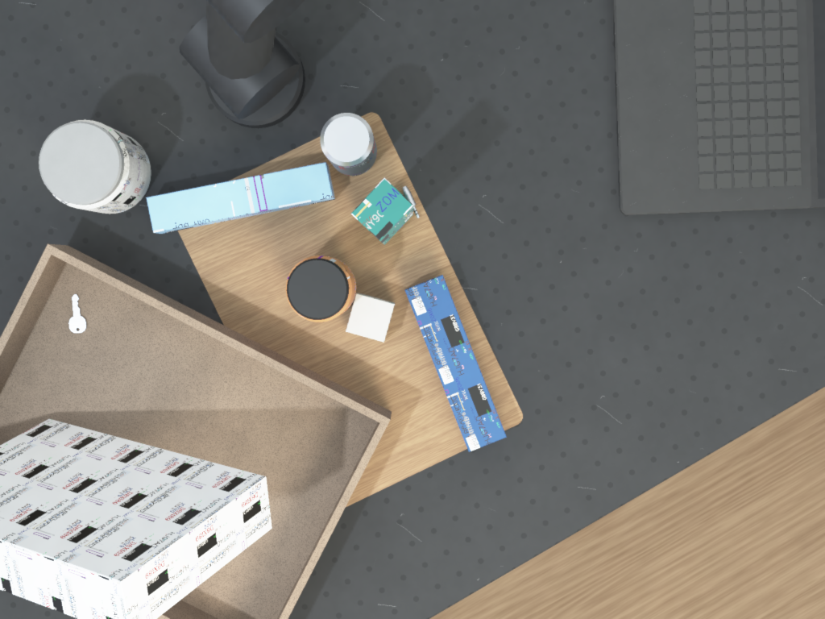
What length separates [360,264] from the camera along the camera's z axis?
1.378m

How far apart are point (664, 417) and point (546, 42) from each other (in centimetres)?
43.2

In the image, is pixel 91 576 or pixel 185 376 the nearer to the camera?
pixel 91 576

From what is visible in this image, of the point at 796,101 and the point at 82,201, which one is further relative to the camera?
the point at 796,101

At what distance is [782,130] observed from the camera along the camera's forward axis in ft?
4.468

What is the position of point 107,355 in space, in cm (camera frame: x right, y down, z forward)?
(-33.5, 5.1, 137.8)

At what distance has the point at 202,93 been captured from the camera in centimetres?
137.3

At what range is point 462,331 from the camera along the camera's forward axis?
134.2 centimetres

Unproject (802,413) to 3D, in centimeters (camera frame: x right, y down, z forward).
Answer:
(62.5, 16.7, 201.0)

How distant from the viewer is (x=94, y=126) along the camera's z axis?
124.4 cm

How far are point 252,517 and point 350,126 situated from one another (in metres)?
0.393

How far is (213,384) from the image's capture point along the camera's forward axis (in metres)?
1.379

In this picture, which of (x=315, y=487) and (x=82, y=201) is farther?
(x=315, y=487)

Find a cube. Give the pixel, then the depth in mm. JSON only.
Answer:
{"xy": [370, 317], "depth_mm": 1337}

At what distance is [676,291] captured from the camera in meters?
1.379

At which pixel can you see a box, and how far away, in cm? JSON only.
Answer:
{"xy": [455, 363], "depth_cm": 134.3}

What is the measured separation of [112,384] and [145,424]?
57 mm

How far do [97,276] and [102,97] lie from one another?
210 millimetres

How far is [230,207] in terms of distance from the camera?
1335mm
